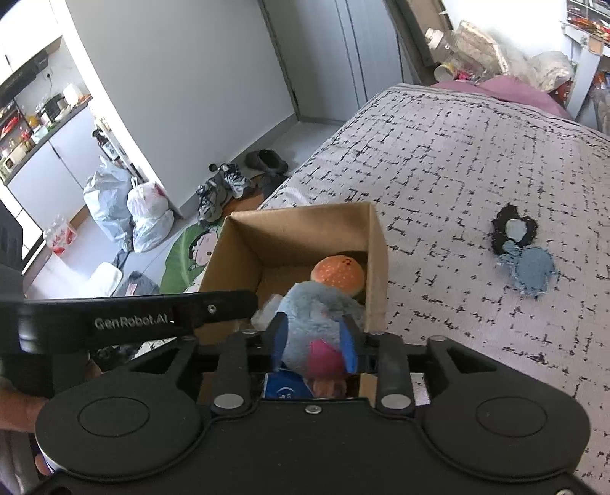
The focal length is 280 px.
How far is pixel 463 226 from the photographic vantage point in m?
0.318

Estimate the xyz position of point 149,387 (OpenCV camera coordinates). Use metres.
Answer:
(-0.039, 0.033, 0.055)

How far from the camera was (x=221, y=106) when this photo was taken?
1.228 meters

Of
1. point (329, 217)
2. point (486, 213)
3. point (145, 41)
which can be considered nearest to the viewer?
point (329, 217)

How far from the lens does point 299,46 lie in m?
1.222

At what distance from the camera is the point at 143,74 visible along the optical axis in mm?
855

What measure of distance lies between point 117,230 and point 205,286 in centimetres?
130.6

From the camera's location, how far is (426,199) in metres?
0.364

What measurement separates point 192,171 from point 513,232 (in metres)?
1.329

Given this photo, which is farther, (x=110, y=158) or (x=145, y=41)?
(x=110, y=158)

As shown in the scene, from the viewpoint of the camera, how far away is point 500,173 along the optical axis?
35.9cm

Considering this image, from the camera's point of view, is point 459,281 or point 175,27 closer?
point 459,281

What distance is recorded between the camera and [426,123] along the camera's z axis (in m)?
0.472

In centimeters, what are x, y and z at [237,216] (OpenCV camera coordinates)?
(-8.0, -3.7, 29.5)

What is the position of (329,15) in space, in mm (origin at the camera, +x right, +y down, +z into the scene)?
(78, -1098, 985)

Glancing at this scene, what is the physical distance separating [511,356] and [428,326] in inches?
3.70

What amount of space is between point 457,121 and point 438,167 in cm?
15.8

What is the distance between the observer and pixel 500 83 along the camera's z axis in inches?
20.43

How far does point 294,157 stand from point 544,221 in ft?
4.168

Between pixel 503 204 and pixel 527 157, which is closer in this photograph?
pixel 503 204

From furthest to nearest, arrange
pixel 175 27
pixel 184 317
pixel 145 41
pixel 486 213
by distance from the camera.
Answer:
pixel 175 27 > pixel 145 41 > pixel 486 213 > pixel 184 317

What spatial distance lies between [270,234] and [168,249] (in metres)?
1.081

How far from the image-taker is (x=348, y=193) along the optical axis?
1.334 feet
